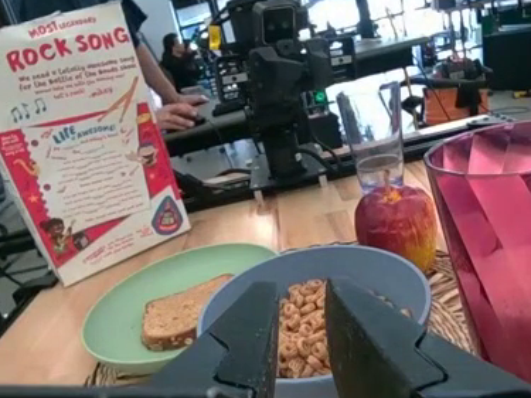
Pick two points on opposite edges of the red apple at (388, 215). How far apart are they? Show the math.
Actual size ≈ 7.7 cm
Endpoints: (360, 202), (435, 237)
Size in pixels = √((435 − 360)² + (237 − 202)²) = 83 px
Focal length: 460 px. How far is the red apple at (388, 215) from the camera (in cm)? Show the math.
Depth = focal length × actual size / size in pixels = 460 × 7.7 / 83 = 42.7 cm
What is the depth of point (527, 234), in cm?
20.1
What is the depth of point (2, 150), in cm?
52.6
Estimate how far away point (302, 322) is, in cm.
31.3
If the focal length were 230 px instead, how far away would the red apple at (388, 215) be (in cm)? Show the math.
Depth = focal length × actual size / size in pixels = 230 × 7.7 / 83 = 21.3 cm
